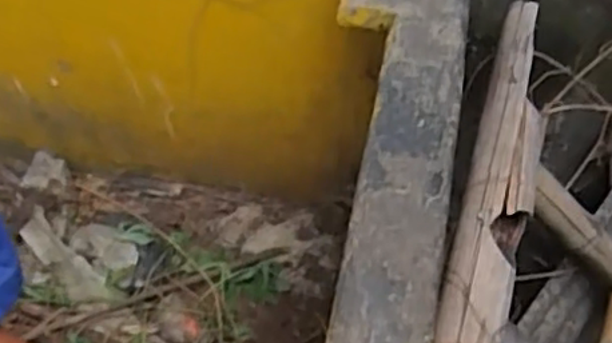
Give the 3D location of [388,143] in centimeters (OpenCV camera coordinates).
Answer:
(8.3, -2.8, 77.1)

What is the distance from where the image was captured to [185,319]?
144.4cm

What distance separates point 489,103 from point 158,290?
800mm

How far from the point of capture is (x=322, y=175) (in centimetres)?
151.9

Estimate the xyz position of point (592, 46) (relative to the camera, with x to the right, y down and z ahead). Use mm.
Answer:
(409, -179, 1069)

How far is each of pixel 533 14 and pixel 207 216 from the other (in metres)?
0.903

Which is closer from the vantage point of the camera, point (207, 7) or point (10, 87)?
point (207, 7)

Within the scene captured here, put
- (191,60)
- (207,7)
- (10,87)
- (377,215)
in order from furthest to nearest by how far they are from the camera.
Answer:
1. (10,87)
2. (191,60)
3. (207,7)
4. (377,215)

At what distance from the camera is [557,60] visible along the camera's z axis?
108.9 cm

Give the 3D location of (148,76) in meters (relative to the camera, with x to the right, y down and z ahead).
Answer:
(-0.280, -0.170, 1.377)

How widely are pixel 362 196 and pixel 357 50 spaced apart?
494 millimetres

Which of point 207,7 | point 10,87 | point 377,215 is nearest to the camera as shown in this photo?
point 377,215

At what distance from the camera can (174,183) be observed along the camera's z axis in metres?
1.653

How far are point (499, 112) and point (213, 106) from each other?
0.656m

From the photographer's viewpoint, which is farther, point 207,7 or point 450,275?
point 207,7

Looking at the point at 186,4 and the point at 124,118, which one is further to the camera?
the point at 124,118

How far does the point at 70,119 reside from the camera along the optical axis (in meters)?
1.546

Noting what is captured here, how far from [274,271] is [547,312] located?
22.92 inches

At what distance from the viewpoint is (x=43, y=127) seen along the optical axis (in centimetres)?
159.4

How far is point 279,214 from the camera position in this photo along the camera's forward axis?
1.597 metres

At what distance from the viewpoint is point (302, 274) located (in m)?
1.527

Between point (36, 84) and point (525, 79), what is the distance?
93.6 centimetres

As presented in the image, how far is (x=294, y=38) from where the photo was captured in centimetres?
119.8
